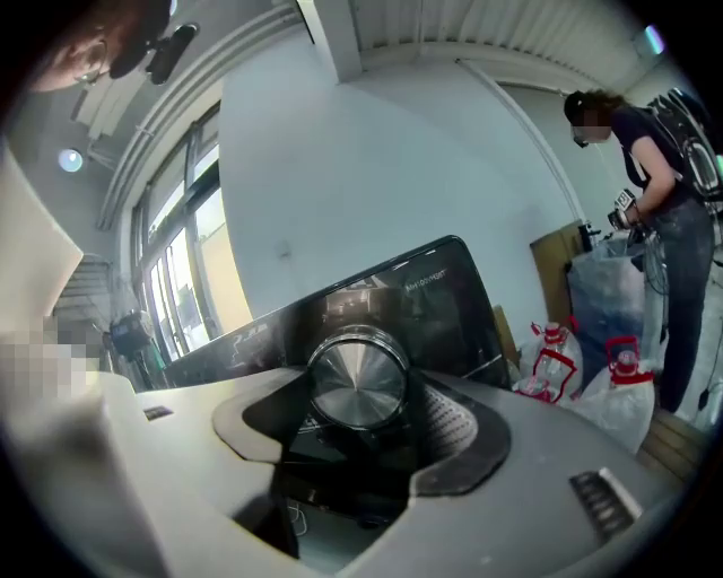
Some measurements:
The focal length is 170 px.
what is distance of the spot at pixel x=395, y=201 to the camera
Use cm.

roughly 86.1 centimetres

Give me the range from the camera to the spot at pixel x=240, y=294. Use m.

roughly 1.398 metres

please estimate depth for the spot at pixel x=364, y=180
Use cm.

roughly 87.6 centimetres

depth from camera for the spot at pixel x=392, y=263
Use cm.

roughly 11.5 centimetres

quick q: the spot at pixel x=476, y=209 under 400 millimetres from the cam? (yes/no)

no

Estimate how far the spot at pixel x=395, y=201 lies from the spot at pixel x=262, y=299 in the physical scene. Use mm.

roughly 985 millimetres

